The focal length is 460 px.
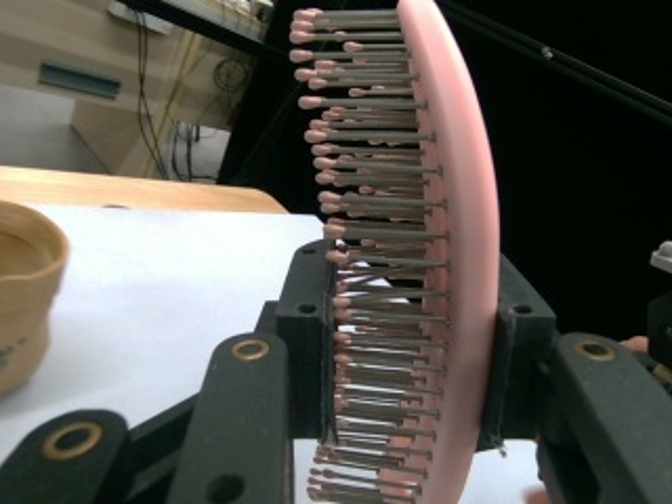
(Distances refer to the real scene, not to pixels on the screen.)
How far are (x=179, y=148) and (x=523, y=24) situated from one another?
134.1 cm

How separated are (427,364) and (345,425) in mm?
22

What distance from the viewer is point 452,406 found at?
0.274 feet

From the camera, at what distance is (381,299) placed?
0.09 m

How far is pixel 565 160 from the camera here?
40.40 inches

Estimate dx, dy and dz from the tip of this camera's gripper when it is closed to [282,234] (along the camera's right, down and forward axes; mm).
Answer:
(-76, -27, 423)

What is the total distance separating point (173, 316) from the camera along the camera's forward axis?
33.4cm

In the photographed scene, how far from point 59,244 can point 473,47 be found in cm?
115.8

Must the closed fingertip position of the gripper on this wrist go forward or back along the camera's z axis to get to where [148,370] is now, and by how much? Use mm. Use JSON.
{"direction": "forward", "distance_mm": 170}

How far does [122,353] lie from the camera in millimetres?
284

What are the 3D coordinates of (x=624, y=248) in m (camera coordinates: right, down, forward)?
(0.628, -0.007, 0.967)

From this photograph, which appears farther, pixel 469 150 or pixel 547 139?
pixel 547 139

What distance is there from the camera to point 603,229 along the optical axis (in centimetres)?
99.1

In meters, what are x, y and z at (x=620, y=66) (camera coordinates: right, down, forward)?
(0.602, -0.393, 0.938)

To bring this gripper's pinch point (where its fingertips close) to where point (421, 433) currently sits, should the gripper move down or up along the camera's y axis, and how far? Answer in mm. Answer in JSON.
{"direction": "down", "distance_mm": 29}

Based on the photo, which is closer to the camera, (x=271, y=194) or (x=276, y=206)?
(x=276, y=206)

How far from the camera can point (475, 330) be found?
0.264 ft

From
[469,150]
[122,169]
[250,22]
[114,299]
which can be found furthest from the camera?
[122,169]

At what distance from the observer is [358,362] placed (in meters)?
0.09

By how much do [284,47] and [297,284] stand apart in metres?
1.40

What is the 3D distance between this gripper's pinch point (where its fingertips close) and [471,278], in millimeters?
34

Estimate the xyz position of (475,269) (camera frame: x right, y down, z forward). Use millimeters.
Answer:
(25, 3, 79)

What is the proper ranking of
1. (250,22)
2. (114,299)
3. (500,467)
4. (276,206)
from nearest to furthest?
(114,299)
(500,467)
(276,206)
(250,22)

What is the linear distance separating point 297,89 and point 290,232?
963mm

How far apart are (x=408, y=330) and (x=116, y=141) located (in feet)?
6.04

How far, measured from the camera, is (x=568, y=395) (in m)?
0.07
